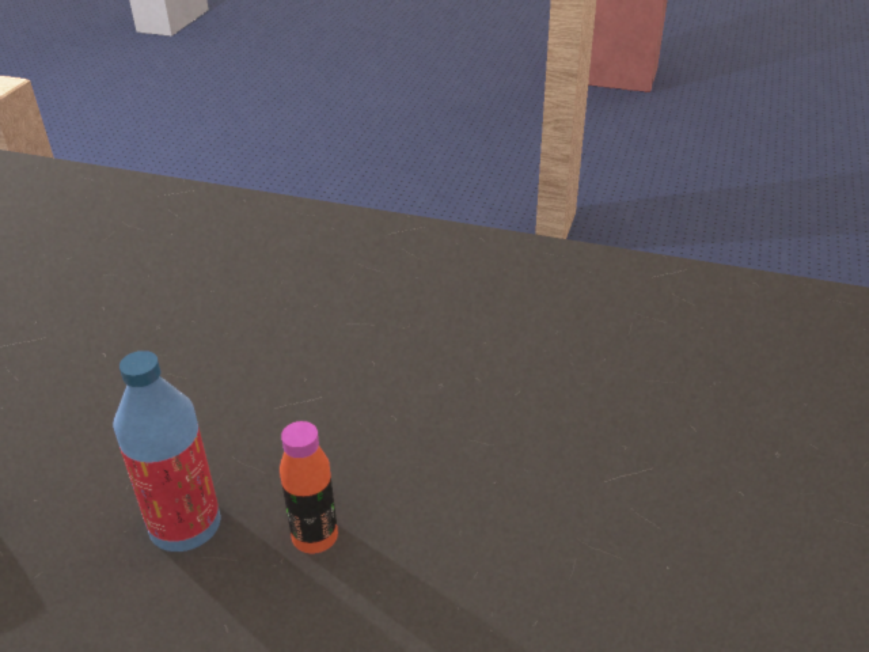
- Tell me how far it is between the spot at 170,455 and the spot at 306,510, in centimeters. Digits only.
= 12.4
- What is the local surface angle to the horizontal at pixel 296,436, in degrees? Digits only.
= 0
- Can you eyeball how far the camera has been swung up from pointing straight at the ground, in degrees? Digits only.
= 51
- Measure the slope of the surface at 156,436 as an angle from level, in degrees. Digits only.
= 64
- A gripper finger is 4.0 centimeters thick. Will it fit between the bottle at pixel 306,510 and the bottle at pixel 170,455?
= yes
